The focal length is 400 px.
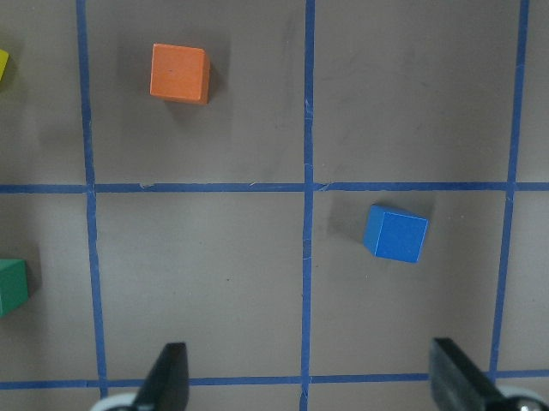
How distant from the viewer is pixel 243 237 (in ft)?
1.516

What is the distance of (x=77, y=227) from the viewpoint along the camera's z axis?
0.453 meters

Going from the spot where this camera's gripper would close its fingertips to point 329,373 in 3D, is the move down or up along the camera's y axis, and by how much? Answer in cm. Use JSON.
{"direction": "down", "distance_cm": 15.0}

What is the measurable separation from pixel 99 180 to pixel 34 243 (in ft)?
0.347

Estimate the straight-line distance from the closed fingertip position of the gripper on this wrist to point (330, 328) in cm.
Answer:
33.9

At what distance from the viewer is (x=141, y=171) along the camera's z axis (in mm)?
446

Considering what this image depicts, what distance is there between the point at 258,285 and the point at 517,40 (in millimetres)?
402

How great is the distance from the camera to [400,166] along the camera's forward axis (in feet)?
1.498

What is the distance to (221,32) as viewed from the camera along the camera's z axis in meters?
0.428

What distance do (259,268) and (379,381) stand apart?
210 mm

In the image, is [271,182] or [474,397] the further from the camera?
[271,182]

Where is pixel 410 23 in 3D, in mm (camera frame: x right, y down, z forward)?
(146, -198, 433)

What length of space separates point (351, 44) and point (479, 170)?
8.12 inches

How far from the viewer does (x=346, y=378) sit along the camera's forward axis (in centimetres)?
49.3

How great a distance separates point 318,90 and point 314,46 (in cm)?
4.6

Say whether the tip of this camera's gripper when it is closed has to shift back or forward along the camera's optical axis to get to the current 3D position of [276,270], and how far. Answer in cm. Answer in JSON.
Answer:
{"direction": "forward", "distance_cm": 30.9}

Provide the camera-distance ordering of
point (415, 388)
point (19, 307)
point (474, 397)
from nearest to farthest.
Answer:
point (474, 397) < point (19, 307) < point (415, 388)

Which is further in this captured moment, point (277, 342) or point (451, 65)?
point (277, 342)

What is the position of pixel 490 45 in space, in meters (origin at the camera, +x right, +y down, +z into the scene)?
(0.237, -0.177, 0.440)

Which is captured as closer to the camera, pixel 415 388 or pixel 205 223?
pixel 205 223

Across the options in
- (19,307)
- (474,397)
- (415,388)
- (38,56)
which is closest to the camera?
(474,397)

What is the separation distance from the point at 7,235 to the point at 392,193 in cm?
44.2

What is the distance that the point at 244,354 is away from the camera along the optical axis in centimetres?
48.4

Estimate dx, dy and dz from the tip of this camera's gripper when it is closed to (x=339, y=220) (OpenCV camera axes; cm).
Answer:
(6.1, -4.0, 30.3)

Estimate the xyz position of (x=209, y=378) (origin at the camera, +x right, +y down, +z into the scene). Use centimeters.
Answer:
(-8.1, 21.1, 48.7)

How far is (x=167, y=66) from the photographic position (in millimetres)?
384

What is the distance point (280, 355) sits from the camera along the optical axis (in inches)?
19.12
